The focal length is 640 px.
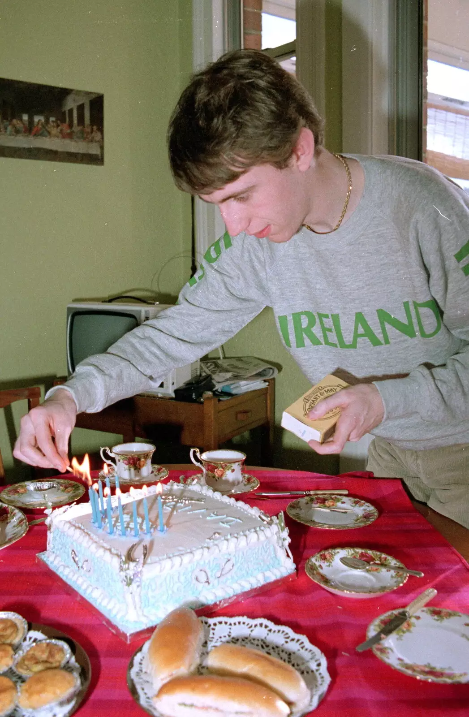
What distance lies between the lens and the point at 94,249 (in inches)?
135

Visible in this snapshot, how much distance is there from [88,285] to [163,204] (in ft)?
2.20

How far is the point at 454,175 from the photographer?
8.02 ft

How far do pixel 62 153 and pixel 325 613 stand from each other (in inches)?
112

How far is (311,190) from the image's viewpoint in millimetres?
1404

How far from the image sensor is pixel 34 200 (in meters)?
3.17

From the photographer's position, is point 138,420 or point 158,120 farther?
point 158,120

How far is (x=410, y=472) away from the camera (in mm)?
1640

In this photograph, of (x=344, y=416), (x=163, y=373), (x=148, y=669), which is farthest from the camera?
(x=163, y=373)

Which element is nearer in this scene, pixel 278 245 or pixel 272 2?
pixel 278 245

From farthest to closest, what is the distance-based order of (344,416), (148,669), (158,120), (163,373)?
(158,120) → (163,373) → (344,416) → (148,669)

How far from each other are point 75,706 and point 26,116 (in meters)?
2.91

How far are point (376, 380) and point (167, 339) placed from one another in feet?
1.84

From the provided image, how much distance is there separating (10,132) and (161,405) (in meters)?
1.50

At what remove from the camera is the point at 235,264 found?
1680 millimetres

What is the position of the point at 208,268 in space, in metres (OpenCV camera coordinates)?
(-0.07, -0.24, 1.71)

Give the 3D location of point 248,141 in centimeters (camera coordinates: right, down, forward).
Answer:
(3, -41, 119)

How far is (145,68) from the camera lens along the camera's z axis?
3.49m

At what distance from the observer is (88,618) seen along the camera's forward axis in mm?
1010

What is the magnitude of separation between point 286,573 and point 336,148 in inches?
79.0

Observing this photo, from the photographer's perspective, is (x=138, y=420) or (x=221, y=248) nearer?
(x=221, y=248)

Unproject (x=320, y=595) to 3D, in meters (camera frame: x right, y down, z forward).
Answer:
(0.14, 0.40, 1.06)

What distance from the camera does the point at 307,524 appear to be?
52.0 inches
